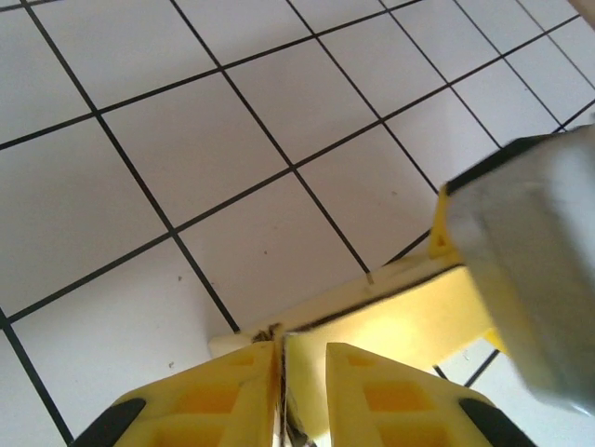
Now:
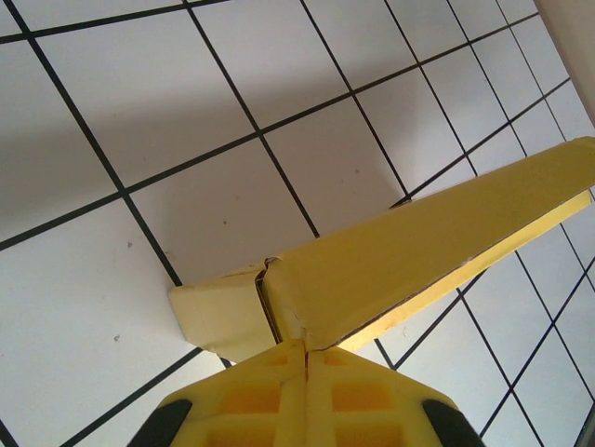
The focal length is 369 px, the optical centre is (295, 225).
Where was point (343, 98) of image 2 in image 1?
[372, 126]
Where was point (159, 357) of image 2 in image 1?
hidden
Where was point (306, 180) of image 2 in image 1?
[342, 206]
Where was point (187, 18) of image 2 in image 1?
[222, 77]
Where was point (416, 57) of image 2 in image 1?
[445, 78]
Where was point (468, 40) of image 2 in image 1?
[500, 54]
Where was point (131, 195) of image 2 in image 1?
[180, 234]
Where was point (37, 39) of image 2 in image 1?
[103, 114]
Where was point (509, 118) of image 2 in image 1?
[560, 123]
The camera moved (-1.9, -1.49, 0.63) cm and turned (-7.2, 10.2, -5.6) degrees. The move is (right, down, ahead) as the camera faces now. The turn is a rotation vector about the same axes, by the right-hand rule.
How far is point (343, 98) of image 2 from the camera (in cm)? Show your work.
In image 1: (372, 126)
Lens distortion: small
Without the rotation = (372, 126) rotated by (7.2, -10.2, 5.6) degrees = (319, 82)
Parallax in x = 319 - 343 = -24 px
Pixels from centre = 319 - 295 = 24 px
Depth = (focal length · move right - pixels from centre · move ahead) / parallax = (369 · (-1.9) - 24 · 0.63) / (-24) = (-701.1 - 15.12) / (-24) = -716.22 / (-24) = 29.8 cm
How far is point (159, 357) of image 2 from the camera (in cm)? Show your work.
In image 1: hidden, so can't triangulate
Depth by eye ≈ 20.3 cm
